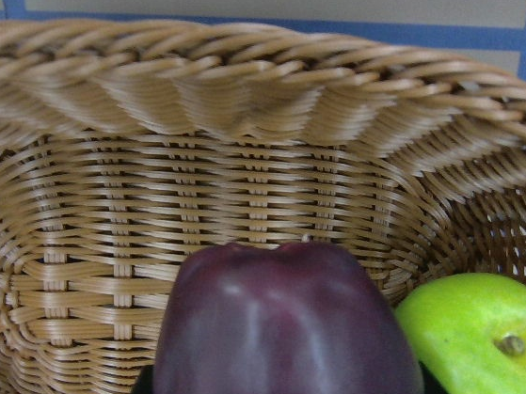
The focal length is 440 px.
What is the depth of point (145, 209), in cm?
21.0
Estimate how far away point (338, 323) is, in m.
0.13
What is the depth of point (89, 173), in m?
0.21
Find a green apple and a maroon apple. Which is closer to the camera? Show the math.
Green apple: at (475, 327), depth ≈ 16.6 cm
Maroon apple: at (285, 351), depth ≈ 12.2 cm
Compare the depths: 12.2 < 16.6
Closer: maroon apple
